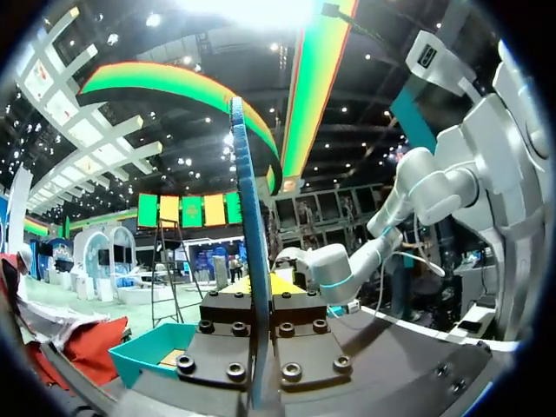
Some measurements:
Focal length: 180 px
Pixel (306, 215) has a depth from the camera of 7.9 feet.
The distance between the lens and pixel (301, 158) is 18.6 feet.
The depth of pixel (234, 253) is 21.6 feet.
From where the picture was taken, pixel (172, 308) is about 10.8 feet away.
